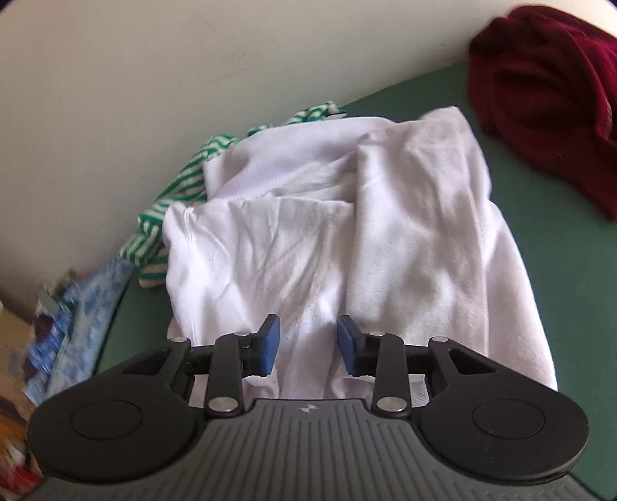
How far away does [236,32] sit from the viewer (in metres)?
0.30

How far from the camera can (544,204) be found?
0.560 feet

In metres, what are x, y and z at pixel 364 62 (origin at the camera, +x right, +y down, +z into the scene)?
(0.074, -0.278, 0.341)

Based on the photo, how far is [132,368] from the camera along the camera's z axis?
0.07 meters

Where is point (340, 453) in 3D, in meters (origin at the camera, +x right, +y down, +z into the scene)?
(0.005, 0.037, 0.044)

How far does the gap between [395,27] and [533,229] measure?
0.33m

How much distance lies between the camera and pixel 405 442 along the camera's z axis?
4.4 cm

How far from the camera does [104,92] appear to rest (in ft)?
1.09

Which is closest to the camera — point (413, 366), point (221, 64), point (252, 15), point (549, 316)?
point (413, 366)

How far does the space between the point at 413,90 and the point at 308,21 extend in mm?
178

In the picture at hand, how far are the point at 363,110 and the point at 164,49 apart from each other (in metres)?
0.32

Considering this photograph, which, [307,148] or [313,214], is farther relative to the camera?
[307,148]

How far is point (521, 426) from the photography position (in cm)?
4.2

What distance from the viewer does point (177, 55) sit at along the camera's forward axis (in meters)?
0.32

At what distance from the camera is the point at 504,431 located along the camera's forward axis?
0.04 m

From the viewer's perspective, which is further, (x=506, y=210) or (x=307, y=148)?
(x=307, y=148)

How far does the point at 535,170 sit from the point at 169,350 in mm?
281
